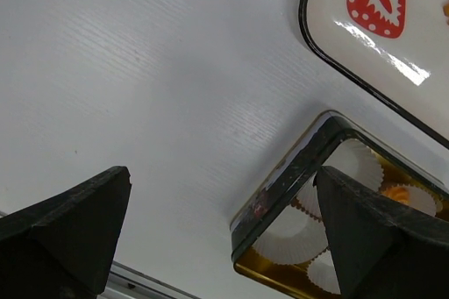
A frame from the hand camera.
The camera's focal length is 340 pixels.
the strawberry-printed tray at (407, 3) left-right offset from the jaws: right by 14.3 centimetres
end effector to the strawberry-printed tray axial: 16.9 centimetres
